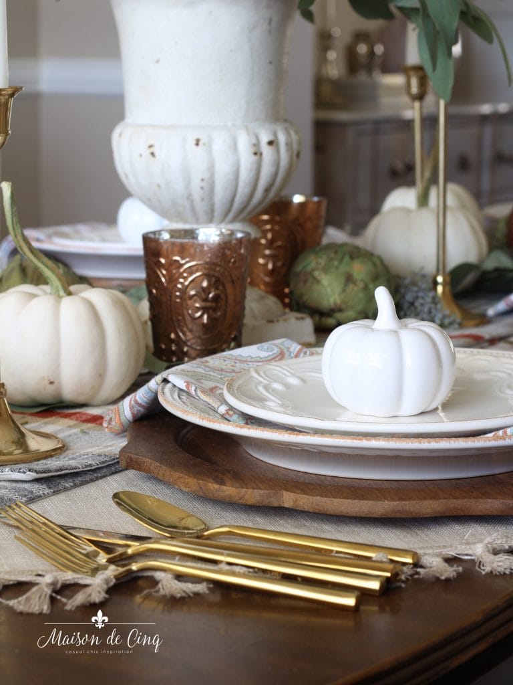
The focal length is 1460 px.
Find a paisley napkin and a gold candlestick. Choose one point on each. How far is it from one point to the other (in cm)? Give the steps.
Paisley napkin: pixel (202, 381), depth ≈ 101.5 cm
Gold candlestick: pixel (440, 231), depth ≈ 146.0 cm
Gap across the image ≈ 26.1 cm
Depth gap = 146.0 − 101.5 = 44.5 cm
Distance = √(gap across the image² + depth gap²) = √(26.1² + 44.5²) = 51.6 cm
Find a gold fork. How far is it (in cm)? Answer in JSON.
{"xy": [97, 562], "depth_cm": 81.7}
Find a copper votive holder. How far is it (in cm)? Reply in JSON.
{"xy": [196, 290], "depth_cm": 119.4}
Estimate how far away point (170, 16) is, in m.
1.28
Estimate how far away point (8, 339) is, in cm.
110.7
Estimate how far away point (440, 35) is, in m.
1.31
